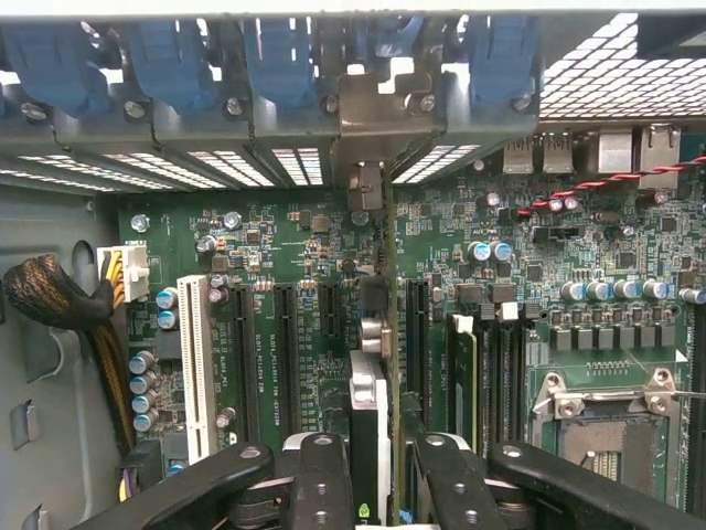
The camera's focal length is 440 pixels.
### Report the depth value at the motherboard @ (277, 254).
20.2 cm

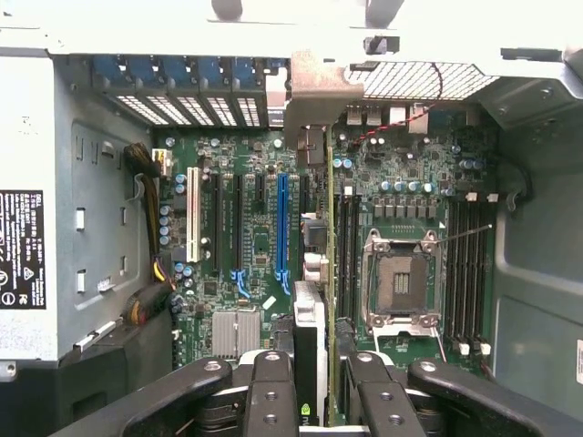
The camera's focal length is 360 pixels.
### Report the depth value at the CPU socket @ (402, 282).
34.4 cm

